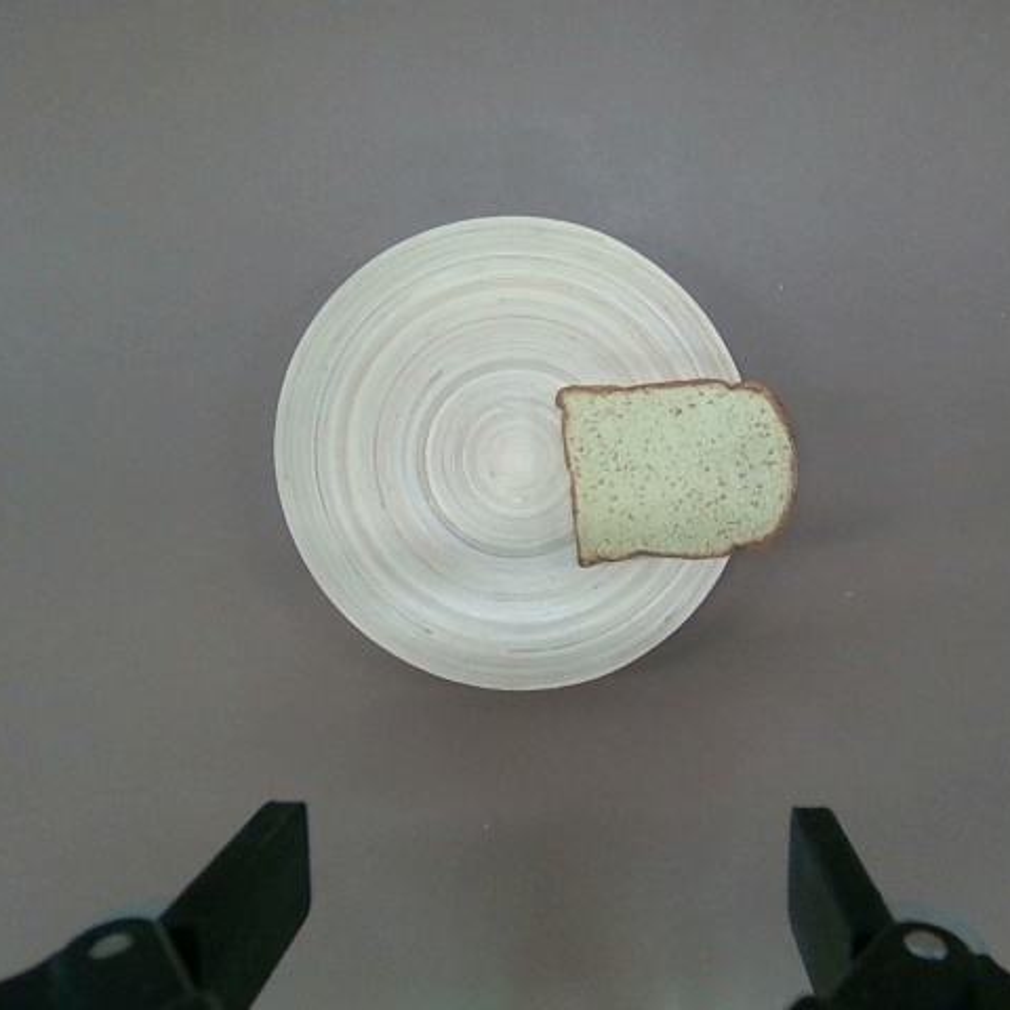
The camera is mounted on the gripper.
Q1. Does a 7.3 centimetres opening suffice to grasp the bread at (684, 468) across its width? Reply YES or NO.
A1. NO

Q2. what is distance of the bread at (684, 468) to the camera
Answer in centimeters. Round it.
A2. 50 centimetres

